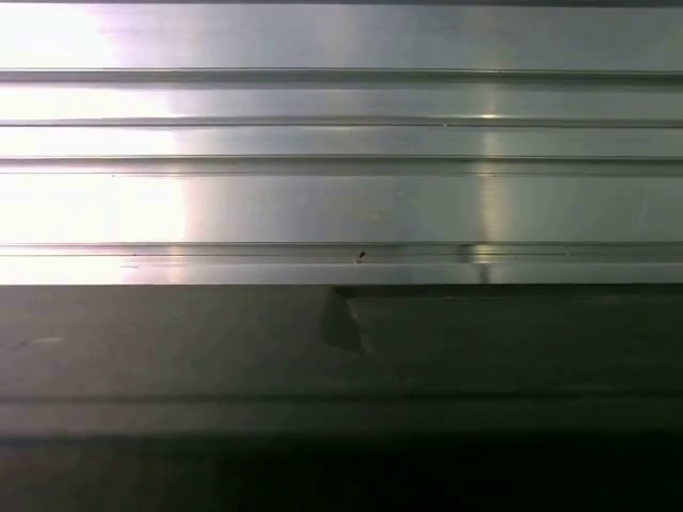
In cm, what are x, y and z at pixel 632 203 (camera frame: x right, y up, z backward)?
(16.2, 3.3, -23.2)

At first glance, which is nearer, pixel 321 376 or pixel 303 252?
pixel 321 376

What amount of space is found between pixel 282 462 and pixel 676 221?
243 millimetres

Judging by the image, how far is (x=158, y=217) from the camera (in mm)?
219

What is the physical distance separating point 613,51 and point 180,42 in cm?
19.9

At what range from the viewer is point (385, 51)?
0.192 meters

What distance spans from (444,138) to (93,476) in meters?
0.215

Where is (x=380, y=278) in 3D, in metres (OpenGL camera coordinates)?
(0.023, -0.010, -0.241)

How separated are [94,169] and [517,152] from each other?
0.211m

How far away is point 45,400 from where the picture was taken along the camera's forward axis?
0.186 m

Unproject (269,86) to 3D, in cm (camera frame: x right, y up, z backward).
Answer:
(-3.3, 8.1, -19.6)

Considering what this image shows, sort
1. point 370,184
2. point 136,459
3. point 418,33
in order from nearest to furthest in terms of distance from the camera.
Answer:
point 136,459 < point 418,33 < point 370,184

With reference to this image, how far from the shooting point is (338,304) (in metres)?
0.233

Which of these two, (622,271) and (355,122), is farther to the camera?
(622,271)

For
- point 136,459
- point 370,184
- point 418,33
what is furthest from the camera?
point 370,184

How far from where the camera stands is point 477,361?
0.208m

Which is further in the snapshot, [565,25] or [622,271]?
[622,271]

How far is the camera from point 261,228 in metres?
0.229

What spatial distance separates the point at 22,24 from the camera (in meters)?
0.187

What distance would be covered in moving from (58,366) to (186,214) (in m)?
0.094

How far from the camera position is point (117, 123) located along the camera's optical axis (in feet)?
0.641

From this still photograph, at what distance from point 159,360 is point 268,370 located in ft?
0.175

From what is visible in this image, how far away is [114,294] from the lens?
23.0cm
